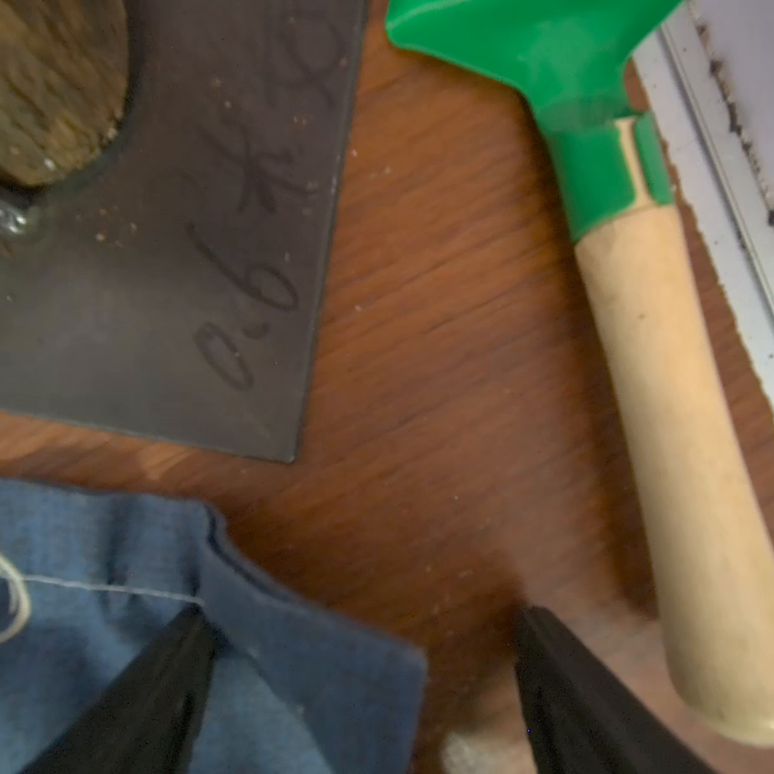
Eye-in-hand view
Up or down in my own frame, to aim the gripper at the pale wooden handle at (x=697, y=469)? Up
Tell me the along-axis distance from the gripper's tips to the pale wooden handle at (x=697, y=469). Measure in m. Approx. 0.006 m
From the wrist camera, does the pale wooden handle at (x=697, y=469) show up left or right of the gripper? Right
